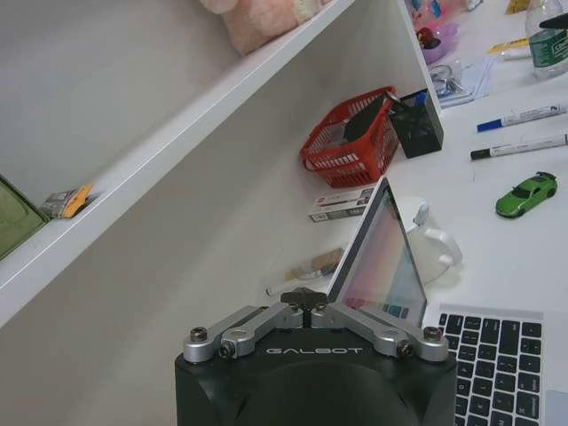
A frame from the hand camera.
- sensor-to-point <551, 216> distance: 46 centimeters
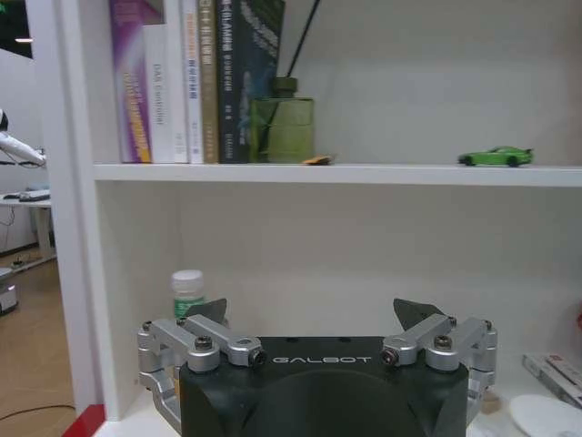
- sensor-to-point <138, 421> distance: 49 centimeters
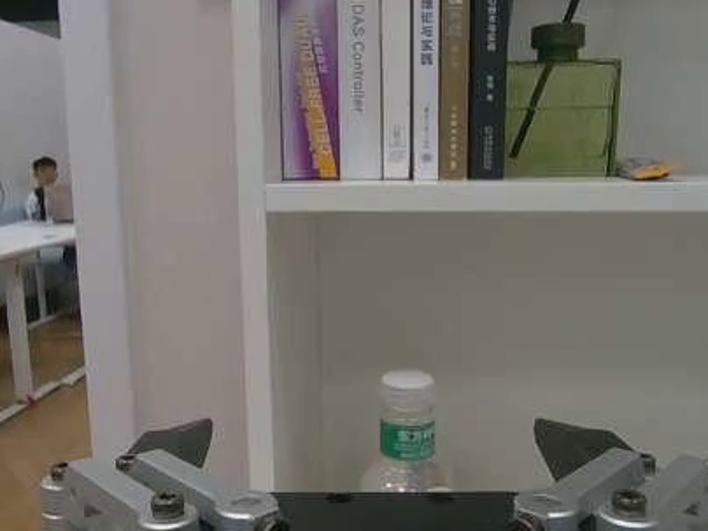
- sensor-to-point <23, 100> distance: 511 centimeters
